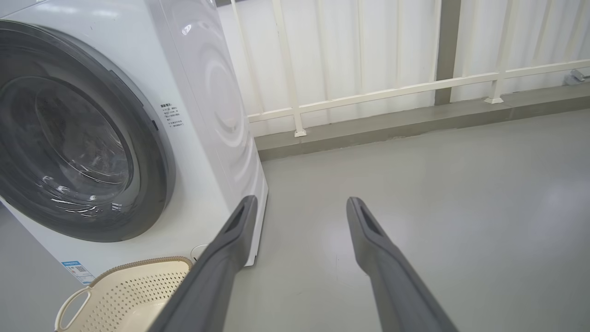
Is the white railing at [369, 95] in front of point [240, 291], as seen from the camera? (Y/N) Answer: N.
What is the distance between the camera and point [537, 14]? Roughly is fine. Answer: 104 centimetres.
distance from camera to point [99, 267]? Roughly is fine. Answer: 63 centimetres.
Are the camera and point [165, 64] separated by more than 60 centimetres? (Y/N) Answer: N.
